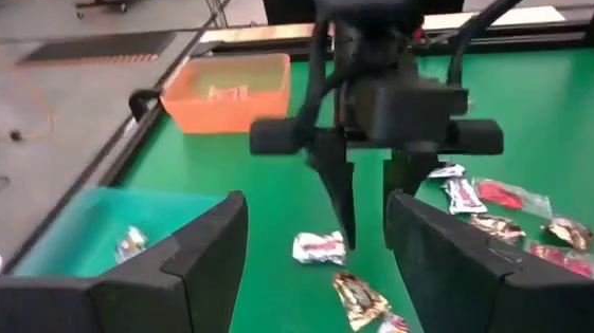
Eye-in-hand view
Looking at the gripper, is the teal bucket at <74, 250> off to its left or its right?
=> Left.
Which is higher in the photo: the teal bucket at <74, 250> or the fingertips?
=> The fingertips.
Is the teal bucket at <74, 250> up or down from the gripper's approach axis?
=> Down.
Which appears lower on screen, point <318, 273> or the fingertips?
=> Point <318, 273>.
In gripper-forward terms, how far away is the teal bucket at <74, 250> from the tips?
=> 21.2 centimeters.
